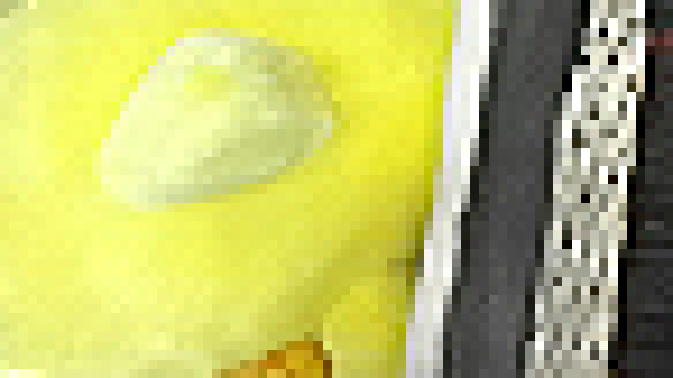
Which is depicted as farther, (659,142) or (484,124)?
(659,142)

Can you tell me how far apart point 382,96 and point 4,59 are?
12.4 cm

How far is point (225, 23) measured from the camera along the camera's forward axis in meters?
0.253

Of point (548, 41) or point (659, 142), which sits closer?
point (548, 41)

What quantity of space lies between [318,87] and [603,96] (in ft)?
0.395

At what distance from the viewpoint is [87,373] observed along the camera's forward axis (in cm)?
26.6

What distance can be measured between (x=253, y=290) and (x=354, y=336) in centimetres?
4.2

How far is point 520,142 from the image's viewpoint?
0.197 metres

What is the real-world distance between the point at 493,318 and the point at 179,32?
0.429 feet

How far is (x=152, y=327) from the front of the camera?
25.2cm

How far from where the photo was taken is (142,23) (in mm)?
251

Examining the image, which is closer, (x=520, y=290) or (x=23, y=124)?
(x=520, y=290)

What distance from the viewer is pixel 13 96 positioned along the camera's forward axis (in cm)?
24.7

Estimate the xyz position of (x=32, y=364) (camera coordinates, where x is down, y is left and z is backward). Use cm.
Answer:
(5.7, 10.0, -26.8)

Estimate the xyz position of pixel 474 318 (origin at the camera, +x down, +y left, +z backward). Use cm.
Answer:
(2.9, -3.1, -18.6)

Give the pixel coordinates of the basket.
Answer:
[548, 152]

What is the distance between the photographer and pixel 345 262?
10.42 inches

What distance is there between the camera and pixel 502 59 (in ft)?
0.647
